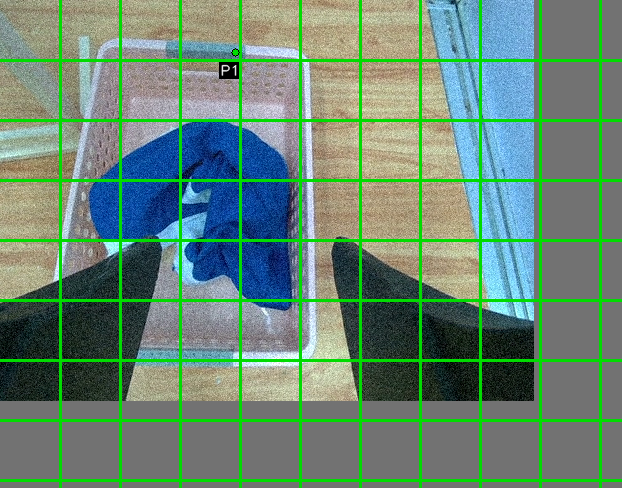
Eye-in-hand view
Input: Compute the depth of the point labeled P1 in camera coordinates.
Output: 36.0 centimeters
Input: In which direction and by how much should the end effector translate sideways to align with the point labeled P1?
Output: 2.0 centimeters to the left
